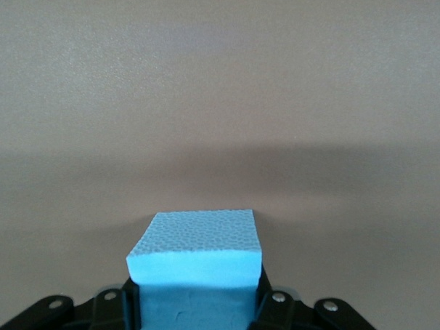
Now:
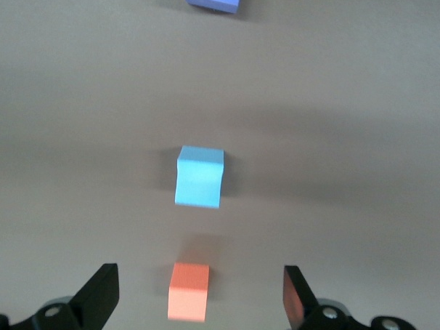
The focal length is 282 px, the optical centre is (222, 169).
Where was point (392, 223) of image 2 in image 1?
out of view
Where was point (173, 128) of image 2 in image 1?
[129, 176]
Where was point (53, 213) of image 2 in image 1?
out of view
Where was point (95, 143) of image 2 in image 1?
out of view
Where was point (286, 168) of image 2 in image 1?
[403, 233]
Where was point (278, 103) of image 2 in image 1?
[365, 82]
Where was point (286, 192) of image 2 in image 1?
[409, 287]
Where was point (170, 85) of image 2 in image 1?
[108, 76]
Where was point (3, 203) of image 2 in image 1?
out of view
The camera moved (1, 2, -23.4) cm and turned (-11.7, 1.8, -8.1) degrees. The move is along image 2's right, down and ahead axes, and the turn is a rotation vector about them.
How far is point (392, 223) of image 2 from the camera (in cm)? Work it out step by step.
In image 1: out of view, so can't triangulate
Depth: about 45.9 cm
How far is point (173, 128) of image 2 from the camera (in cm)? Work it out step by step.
In image 1: (129, 176)
Lens distortion: small
Without the rotation = (129, 176) rotated by (11.7, -1.8, 8.1) degrees = (121, 103)
Parallax in x = 121 - 173 = -52 px
Pixels from centre = 121 - 222 = -101 px
Depth = (focal length * move right - pixels from centre * move ahead) / parallax = (282 * 1 - (-101) * (-23.4)) / (-52) = (282 - 2363.4) / (-52) = -2081.4 / (-52) = 40.0 cm
